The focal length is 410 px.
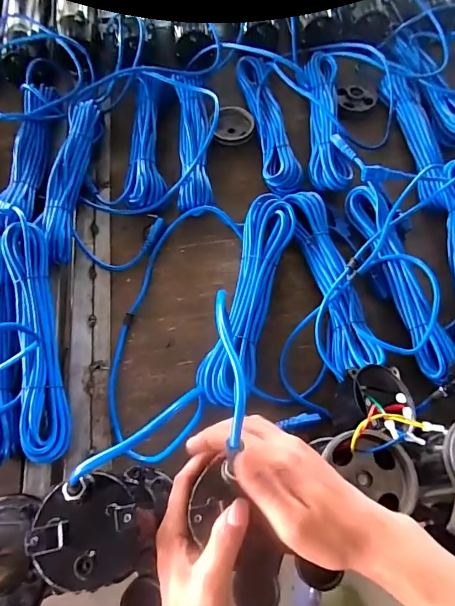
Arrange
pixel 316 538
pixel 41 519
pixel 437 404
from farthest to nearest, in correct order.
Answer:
pixel 437 404, pixel 41 519, pixel 316 538

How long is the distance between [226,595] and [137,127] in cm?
77.1

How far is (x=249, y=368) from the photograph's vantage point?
594mm

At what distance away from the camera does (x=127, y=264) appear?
0.712m

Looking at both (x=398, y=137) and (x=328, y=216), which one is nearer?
(x=328, y=216)

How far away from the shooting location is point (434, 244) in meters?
0.715

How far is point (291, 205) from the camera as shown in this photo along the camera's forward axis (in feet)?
2.306

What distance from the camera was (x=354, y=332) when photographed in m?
0.612

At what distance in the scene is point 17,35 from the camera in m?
0.896

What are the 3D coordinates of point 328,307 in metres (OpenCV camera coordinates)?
(0.156, 0.006, 0.639)

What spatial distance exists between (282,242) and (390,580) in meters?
0.486

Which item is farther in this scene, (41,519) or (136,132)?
(136,132)

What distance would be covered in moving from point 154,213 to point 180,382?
0.325 metres

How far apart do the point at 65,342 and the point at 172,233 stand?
0.258 m

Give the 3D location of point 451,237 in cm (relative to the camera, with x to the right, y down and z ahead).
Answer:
(37.1, -10.8, 68.5)

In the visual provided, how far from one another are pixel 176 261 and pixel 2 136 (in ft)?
1.595

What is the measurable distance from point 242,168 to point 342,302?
35.6 centimetres

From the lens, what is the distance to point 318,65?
0.874 m

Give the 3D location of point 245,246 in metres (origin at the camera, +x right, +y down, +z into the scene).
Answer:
(0.030, -0.093, 0.678)

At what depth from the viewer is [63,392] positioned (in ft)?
1.942

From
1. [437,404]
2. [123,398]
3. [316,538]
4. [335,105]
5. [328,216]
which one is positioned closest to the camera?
[316,538]

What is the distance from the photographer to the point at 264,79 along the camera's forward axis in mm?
863

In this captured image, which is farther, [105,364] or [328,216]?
[328,216]
